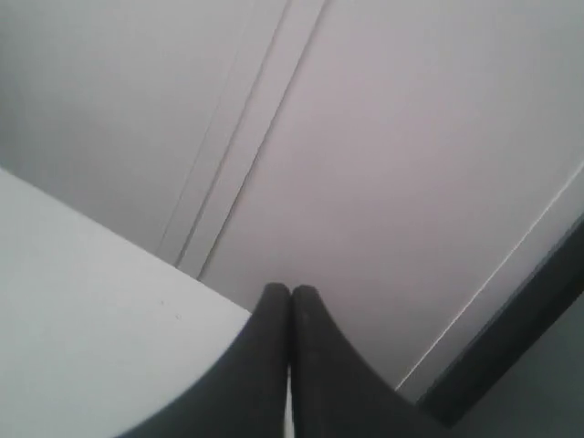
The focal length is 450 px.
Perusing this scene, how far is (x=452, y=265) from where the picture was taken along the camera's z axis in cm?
98.9

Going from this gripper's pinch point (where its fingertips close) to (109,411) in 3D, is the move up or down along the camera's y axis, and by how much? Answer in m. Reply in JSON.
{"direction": "down", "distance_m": 0.153}

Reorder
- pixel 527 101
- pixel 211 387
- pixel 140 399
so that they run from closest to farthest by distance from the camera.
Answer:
pixel 211 387 → pixel 140 399 → pixel 527 101

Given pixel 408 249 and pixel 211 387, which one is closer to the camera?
pixel 211 387

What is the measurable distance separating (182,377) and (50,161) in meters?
0.89

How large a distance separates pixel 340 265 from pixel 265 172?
28.2 centimetres

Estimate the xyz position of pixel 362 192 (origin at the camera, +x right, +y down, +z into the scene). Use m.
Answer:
(0.158, -0.015, 0.987)

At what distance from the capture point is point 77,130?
3.596 feet

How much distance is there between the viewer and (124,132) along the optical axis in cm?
107.2

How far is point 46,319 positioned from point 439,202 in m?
0.76

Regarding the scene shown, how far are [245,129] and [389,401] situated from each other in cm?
96.7

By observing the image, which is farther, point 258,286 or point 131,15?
point 258,286

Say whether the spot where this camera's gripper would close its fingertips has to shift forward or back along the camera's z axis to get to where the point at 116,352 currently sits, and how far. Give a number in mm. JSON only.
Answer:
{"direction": "forward", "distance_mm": 328}

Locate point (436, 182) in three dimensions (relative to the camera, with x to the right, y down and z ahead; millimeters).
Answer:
(303, -37, 936)

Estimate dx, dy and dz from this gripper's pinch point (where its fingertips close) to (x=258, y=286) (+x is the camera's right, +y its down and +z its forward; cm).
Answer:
(-8.1, 18.9, 102.1)

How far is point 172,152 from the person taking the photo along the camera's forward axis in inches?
41.93

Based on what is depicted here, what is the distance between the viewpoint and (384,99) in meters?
0.91

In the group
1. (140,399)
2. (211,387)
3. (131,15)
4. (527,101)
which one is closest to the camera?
(211,387)

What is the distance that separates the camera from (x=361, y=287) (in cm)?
106.5

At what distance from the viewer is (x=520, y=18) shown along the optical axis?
2.652 ft

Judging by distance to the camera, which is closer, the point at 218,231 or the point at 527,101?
the point at 527,101

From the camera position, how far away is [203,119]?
1.02 metres

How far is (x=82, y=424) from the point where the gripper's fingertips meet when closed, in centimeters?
34.4

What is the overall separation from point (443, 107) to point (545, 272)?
39.3 cm

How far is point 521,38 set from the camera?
2.681 feet

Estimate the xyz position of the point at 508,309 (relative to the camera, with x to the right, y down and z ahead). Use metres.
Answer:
(0.463, 0.234, 0.964)

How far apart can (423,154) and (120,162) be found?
2.330 ft
